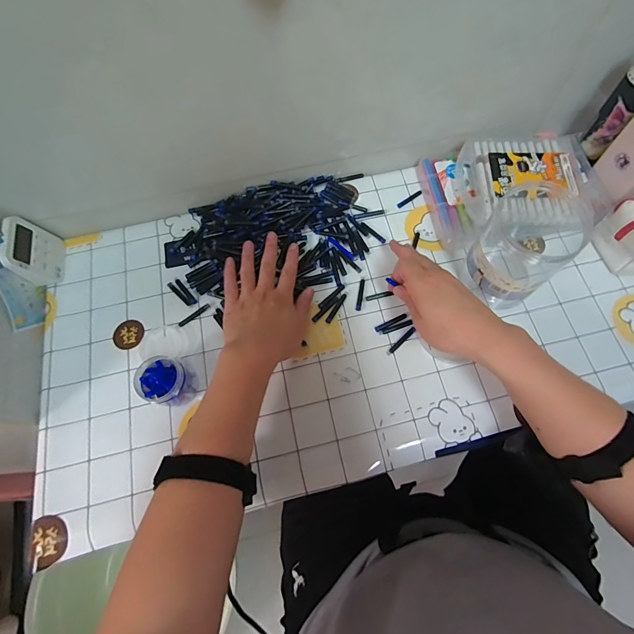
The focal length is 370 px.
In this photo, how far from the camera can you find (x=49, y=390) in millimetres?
503

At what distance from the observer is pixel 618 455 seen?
318 mm

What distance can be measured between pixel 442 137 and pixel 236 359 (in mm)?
447

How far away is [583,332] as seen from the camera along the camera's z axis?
48.2 centimetres

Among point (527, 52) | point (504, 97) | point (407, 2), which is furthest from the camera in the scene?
point (504, 97)

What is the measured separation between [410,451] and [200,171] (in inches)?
18.48

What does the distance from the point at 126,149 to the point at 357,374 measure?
0.419m

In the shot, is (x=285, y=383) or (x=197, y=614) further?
(x=285, y=383)

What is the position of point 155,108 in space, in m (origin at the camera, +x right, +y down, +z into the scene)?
(-0.195, -0.256, 0.456)

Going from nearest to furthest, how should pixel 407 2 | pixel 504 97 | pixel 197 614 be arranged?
1. pixel 197 614
2. pixel 407 2
3. pixel 504 97

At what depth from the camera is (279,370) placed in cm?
49.1

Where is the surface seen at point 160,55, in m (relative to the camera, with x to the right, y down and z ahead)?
(-0.171, -0.290, 0.409)

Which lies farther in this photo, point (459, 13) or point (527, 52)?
point (527, 52)

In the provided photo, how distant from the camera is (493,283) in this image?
442mm

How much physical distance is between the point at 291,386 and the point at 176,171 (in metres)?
0.339

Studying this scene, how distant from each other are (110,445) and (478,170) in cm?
60.8

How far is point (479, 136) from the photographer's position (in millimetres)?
538

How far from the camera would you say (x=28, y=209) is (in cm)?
52.3

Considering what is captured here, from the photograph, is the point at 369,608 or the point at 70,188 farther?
the point at 70,188

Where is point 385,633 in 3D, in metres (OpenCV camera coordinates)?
(0.060, 0.265, 0.331)

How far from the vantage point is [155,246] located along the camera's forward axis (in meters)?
0.568

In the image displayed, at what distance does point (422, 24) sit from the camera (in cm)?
39.2

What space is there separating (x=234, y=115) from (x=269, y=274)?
0.207 meters
